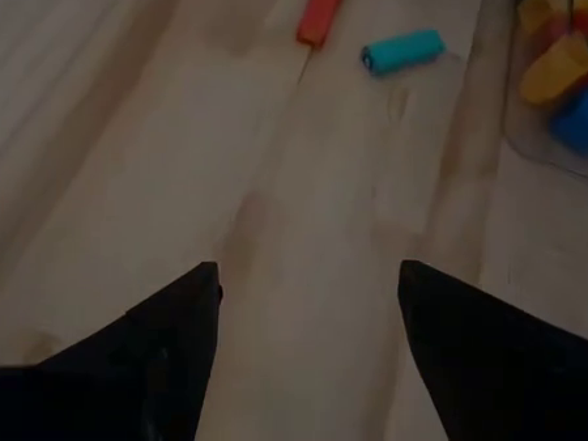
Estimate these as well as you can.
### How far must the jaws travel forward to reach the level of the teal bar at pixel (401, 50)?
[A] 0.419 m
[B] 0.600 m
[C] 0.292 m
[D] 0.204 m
[C] 0.292 m

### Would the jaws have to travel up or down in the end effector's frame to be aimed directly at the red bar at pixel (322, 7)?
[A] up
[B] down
[A] up

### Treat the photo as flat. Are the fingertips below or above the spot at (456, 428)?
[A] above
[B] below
[A] above

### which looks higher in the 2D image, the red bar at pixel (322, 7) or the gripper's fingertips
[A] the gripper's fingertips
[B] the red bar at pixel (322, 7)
[B] the red bar at pixel (322, 7)

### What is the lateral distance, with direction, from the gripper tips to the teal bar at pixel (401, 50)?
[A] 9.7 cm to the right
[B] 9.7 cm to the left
[A] 9.7 cm to the right

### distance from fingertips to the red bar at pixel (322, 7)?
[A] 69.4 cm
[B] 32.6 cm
[B] 32.6 cm

